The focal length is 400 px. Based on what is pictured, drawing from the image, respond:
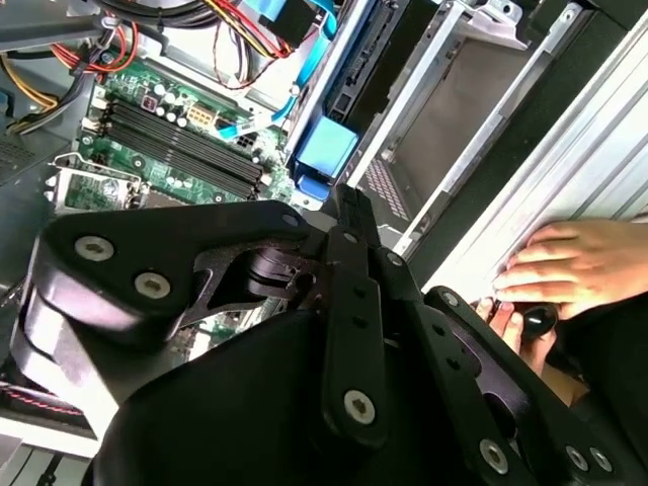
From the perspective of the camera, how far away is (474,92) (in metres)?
0.259

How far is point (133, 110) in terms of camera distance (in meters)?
0.322

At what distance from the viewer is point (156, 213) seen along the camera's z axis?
0.088 meters

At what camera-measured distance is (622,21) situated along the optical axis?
0.165 m

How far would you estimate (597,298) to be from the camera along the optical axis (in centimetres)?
39.4

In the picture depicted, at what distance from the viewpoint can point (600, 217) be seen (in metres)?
0.417

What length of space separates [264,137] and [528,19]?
22.1 cm

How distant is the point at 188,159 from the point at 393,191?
17.9 centimetres

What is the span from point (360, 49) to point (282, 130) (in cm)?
16.6

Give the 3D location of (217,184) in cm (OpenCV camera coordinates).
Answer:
(-9.4, -5.0, 35.8)

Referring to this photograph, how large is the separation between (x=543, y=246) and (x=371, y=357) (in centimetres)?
40.1

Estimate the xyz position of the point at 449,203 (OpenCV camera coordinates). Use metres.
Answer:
(0.066, -0.020, 0.208)

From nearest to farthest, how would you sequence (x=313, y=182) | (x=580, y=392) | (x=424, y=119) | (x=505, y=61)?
(x=313, y=182), (x=505, y=61), (x=424, y=119), (x=580, y=392)

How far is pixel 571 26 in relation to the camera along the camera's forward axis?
170mm

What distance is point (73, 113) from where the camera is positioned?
0.335 meters

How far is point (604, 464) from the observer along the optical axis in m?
0.083

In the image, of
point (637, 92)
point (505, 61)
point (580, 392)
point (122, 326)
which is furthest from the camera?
point (580, 392)

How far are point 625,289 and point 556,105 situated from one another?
0.302 m

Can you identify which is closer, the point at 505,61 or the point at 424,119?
the point at 505,61

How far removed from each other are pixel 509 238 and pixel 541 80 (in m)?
0.279

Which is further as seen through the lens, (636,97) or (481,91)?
(636,97)

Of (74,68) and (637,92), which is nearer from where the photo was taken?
(74,68)

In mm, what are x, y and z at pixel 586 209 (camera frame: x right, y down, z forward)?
(274, -33, 412)
